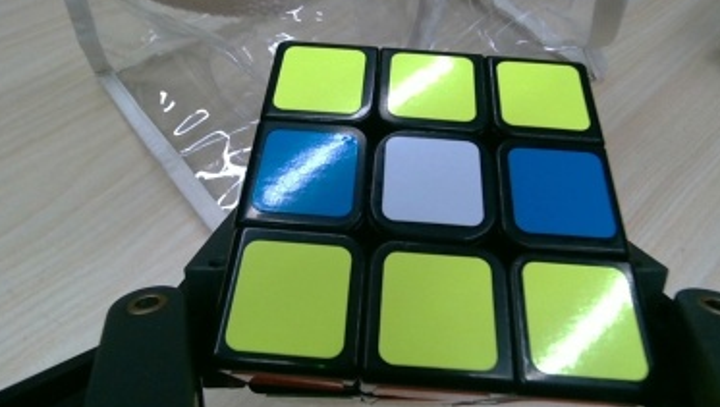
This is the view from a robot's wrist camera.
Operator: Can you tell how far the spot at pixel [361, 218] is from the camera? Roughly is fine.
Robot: It's about 7 centimeters away.
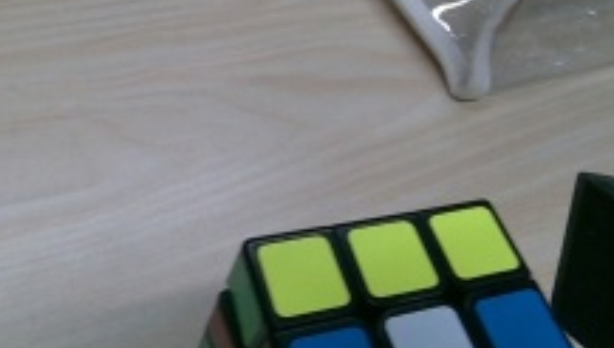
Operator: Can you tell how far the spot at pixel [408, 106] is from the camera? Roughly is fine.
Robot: It's about 23 centimeters away.
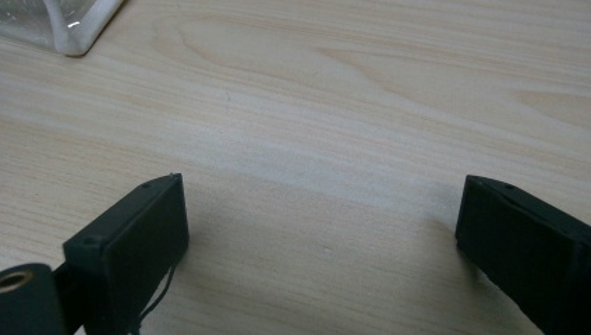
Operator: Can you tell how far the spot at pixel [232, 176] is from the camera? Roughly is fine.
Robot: It's about 11 centimeters away.
